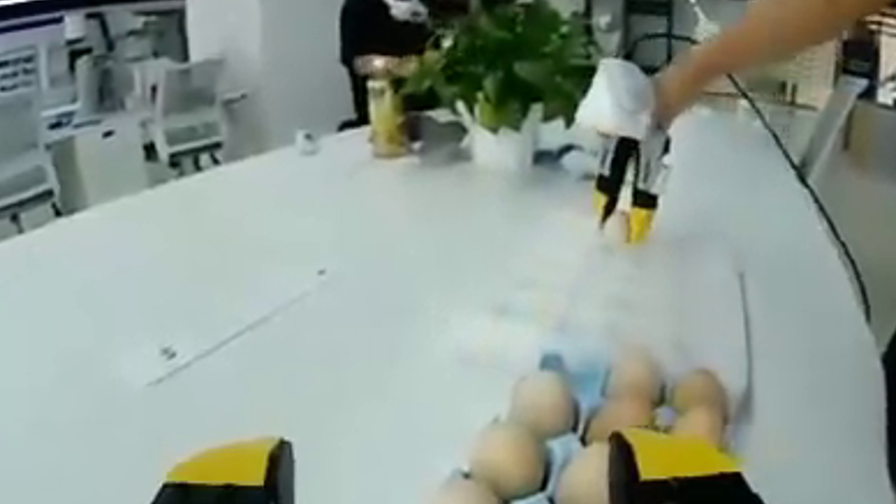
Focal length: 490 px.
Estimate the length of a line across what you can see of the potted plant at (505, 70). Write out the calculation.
Real span ~ 24.7 cm
Endpoints: (452, 25), (559, 117)
Span in pixels = sqrt((559 - 452)**2 + (117 - 25)**2) = 141 px
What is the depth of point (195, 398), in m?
0.321
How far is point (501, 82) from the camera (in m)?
0.764
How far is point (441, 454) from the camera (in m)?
0.280
